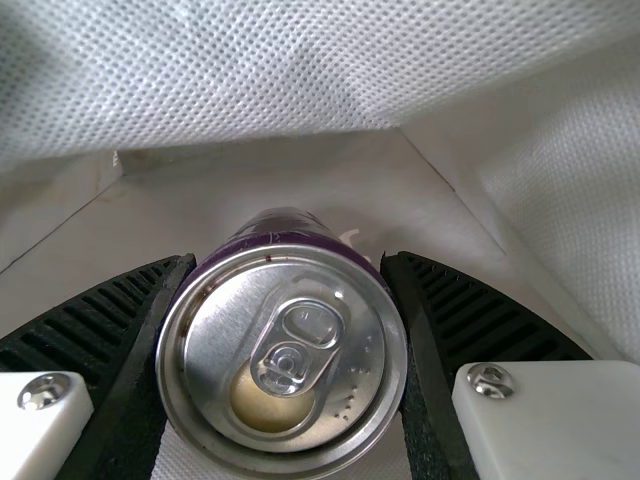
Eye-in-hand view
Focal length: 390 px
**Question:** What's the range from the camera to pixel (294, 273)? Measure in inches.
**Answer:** 3

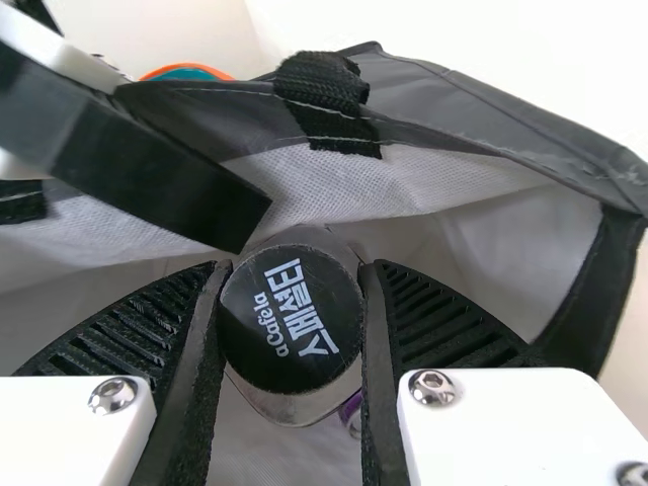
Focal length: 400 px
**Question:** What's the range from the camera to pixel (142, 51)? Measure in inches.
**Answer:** 25

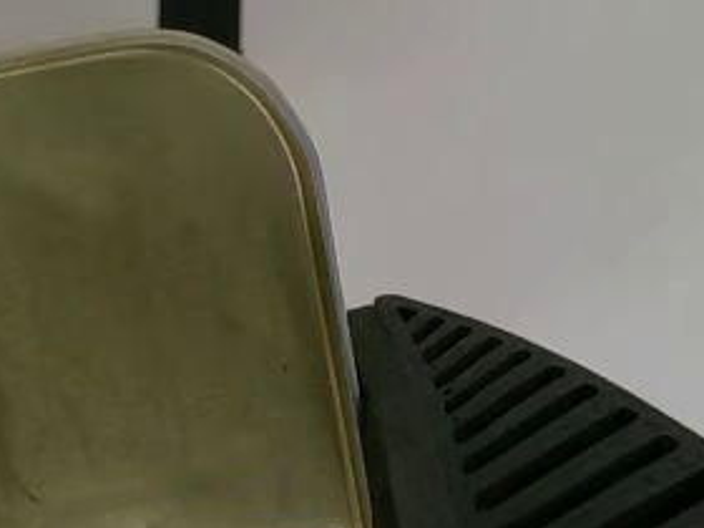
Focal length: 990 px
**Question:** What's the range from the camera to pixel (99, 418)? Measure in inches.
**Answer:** 4

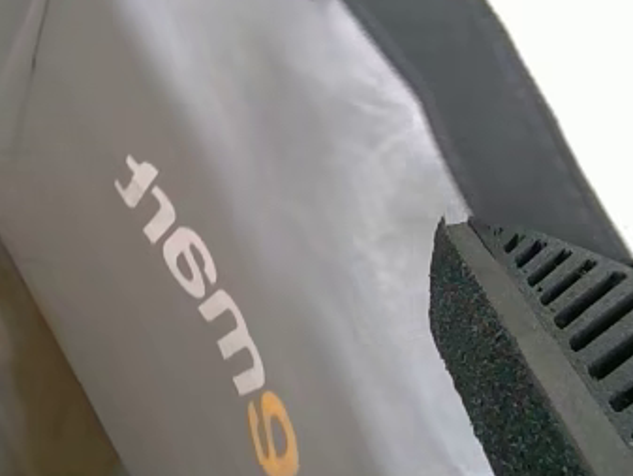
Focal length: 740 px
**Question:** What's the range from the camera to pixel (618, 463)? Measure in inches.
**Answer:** 3

